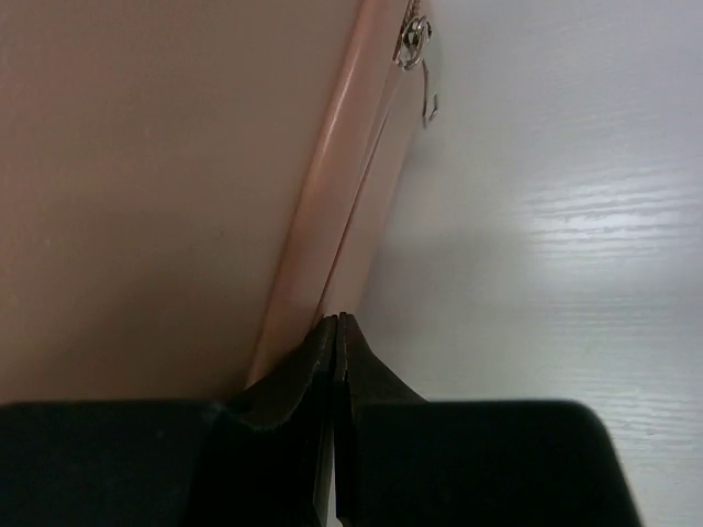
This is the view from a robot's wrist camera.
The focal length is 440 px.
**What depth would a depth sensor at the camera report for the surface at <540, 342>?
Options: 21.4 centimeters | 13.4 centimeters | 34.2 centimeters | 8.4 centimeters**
21.4 centimeters

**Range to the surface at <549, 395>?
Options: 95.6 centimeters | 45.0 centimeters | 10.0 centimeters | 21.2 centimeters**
21.2 centimeters

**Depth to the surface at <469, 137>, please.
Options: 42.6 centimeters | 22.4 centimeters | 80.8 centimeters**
22.4 centimeters

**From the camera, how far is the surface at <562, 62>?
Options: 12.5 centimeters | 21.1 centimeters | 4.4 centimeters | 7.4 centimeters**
21.1 centimeters

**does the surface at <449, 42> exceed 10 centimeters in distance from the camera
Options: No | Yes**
Yes

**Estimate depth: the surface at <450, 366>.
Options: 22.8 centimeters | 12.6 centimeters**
22.8 centimeters

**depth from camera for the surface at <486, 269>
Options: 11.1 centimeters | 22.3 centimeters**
22.3 centimeters

